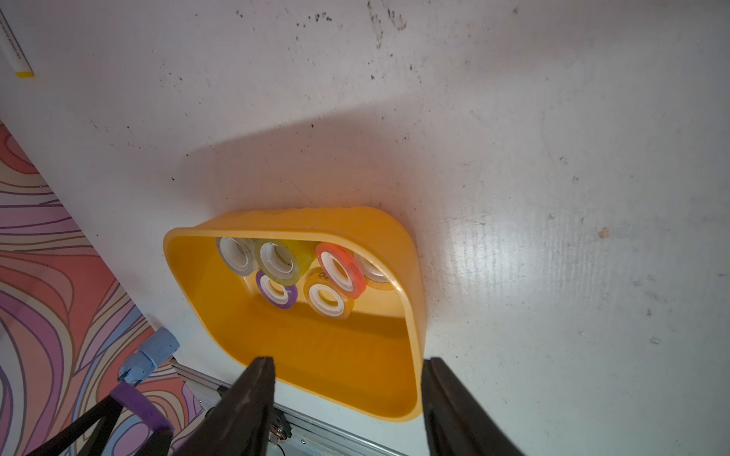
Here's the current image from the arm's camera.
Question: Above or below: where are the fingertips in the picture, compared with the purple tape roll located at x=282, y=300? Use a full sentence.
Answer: In the picture, the fingertips are below the purple tape roll located at x=282, y=300.

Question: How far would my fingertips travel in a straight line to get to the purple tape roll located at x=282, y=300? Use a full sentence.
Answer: From the end effector fingertips to the purple tape roll located at x=282, y=300 it is 22.6cm.

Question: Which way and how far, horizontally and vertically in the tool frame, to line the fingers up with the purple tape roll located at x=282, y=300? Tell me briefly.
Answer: You'd move 8.7cm left and 11.8cm down.

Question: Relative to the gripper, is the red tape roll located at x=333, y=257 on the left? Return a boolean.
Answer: true

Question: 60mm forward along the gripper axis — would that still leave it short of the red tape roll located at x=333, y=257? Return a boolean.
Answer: true

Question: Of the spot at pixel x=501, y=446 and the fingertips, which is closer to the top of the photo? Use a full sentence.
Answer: The fingertips are closer to the top edge than the spot at pixel x=501, y=446.

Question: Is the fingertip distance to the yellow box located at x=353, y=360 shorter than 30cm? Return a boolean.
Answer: true

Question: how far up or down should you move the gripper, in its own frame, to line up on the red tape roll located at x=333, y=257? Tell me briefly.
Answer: It's 2.8cm down.

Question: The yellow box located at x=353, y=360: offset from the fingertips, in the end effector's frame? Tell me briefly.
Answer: Move the gripper 0.3cm left, 13.7cm down and 11.2cm forward.

